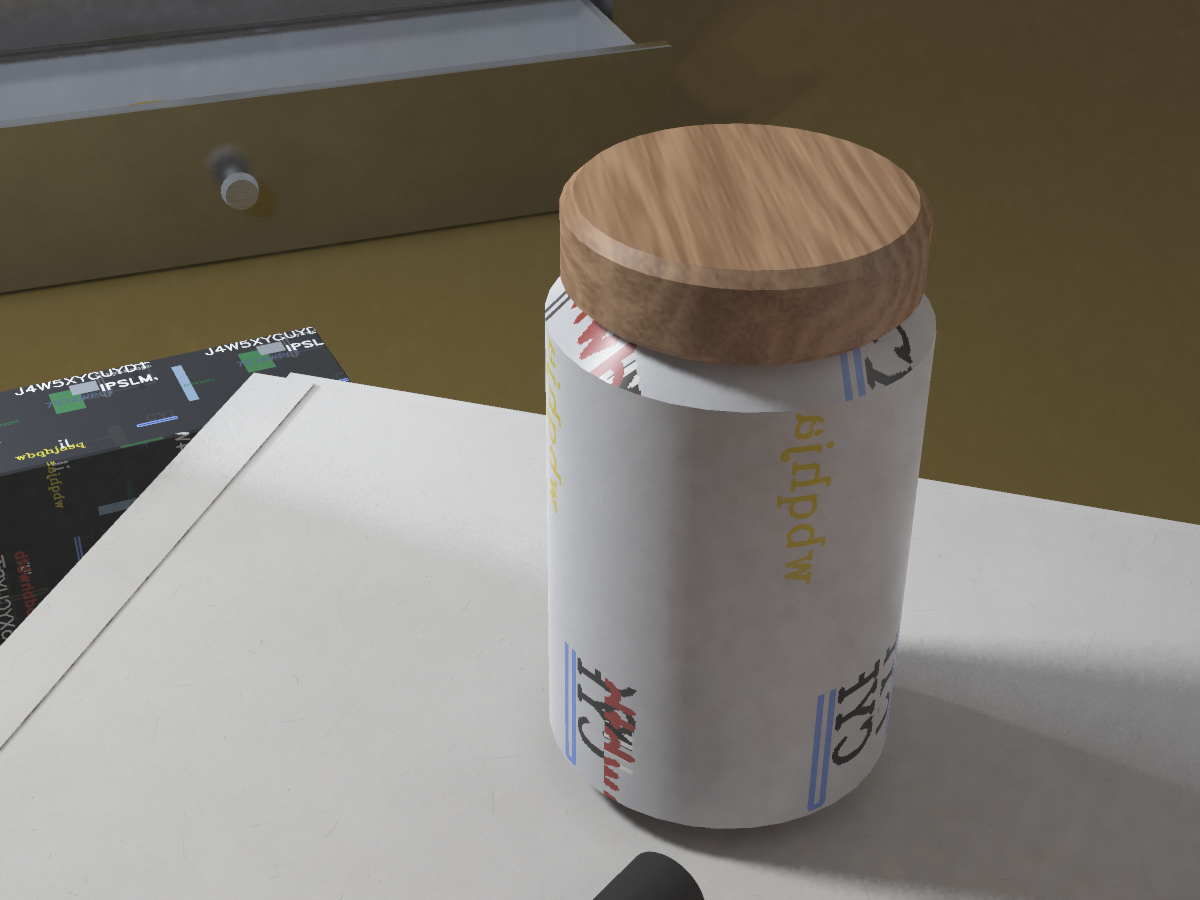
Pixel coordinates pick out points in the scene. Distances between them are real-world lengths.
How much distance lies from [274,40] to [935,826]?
1.306m

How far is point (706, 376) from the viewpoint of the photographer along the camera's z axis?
0.254 meters

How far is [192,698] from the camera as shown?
0.332 meters

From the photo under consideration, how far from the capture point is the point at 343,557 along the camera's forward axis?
1.209 feet

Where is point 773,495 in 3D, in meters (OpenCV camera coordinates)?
(0.025, 0.007, 0.260)

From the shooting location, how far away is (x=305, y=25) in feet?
4.953

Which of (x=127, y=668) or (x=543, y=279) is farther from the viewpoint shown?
(x=543, y=279)

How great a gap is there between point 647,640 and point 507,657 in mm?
68

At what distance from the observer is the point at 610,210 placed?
0.856 ft

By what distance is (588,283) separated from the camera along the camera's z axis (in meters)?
0.259

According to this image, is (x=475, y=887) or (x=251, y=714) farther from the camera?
(x=251, y=714)

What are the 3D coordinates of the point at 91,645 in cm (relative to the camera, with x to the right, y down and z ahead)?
(-9.7, 3.7, 34.4)

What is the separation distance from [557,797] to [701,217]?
109 millimetres

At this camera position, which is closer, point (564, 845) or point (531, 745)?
point (564, 845)

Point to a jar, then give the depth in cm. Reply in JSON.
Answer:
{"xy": [732, 466], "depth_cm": 25.8}

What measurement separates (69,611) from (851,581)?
0.162 m

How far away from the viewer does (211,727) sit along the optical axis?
325mm

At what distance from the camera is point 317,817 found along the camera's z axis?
30.6 centimetres
